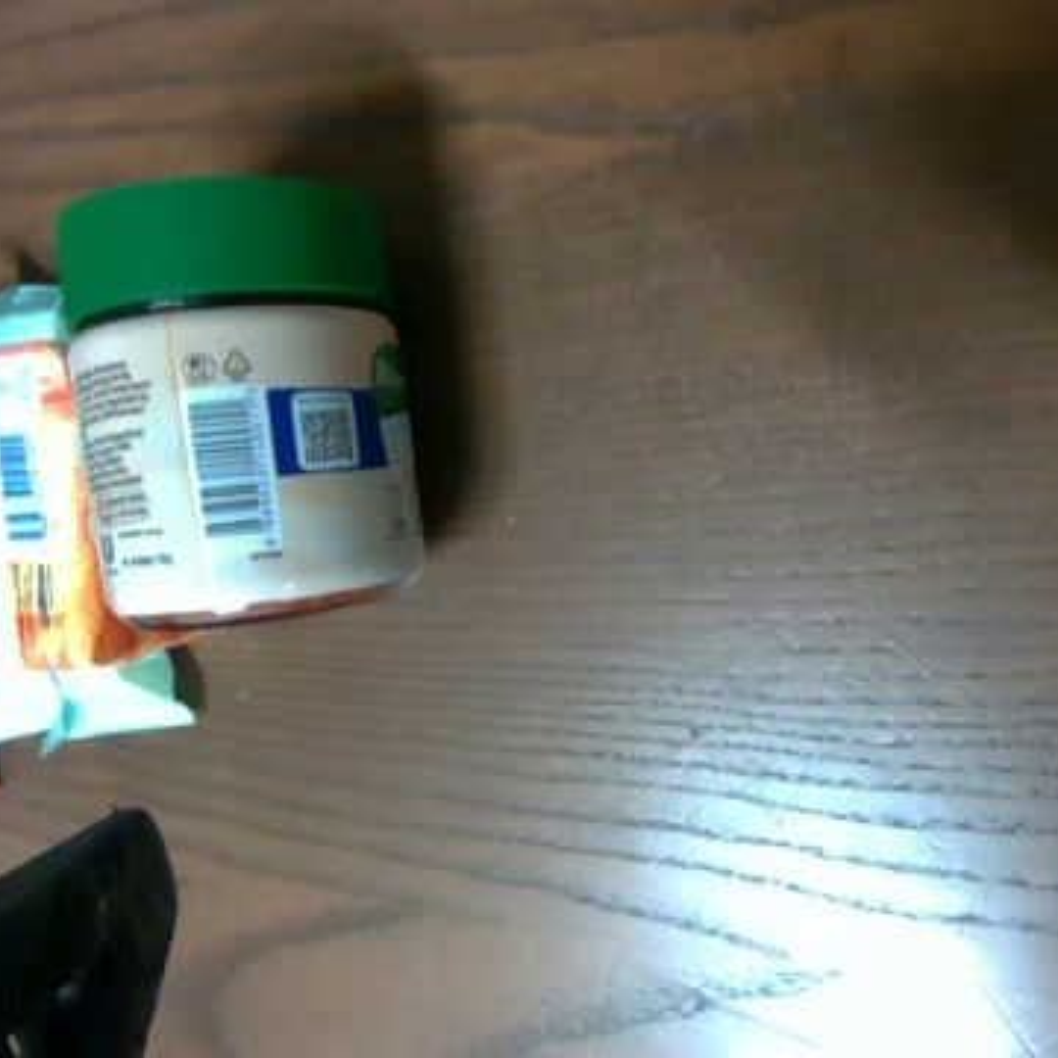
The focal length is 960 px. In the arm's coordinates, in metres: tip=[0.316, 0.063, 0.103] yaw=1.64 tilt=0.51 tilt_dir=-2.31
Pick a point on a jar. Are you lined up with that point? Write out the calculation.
Jar: at (233, 357)
Going straight down, the gripper lands at: (826, 655)
Error right in the image ≈ -0.101 m
Error up in the image ≈ 0.060 m
Image right, in the arm's axes = (cos(yaw), sin(yaw)) = (cos(1.64), sin(1.64)) = (-0.069, 0.998)
Image up, in the arm's axes = (-sin(yaw), cos(yaw)) = (-0.998, -0.069)
Move = error right × image right + error up × image up = -0.101 × (-0.069, 0.998) + 0.060 × (-0.998, -0.069) = (-0.053, -0.105) m
Goal = tip + move = (0.316, 0.063) + (-0.053, -0.105) = (0.263, -0.042) m
Distance to move = √((-0.053)² + (-0.105)²) = 0.118 m
Lined up (within 0.02 m)? 0.118 ≥ 0.02, so no
